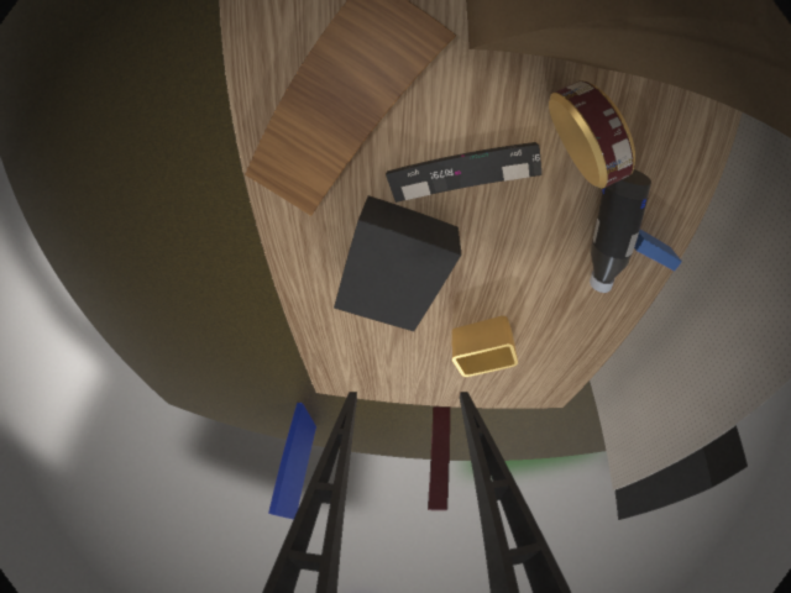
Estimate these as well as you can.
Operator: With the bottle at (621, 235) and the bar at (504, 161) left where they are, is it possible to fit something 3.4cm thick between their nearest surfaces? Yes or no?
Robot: Yes.
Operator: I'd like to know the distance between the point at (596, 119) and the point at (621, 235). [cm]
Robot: About 13.6cm.
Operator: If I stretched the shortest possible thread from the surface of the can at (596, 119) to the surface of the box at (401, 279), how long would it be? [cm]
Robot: About 13.5cm.
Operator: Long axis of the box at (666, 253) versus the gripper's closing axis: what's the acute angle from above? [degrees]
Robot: About 11°.
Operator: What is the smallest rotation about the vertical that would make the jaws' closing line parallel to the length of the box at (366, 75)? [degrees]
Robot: About 53°.
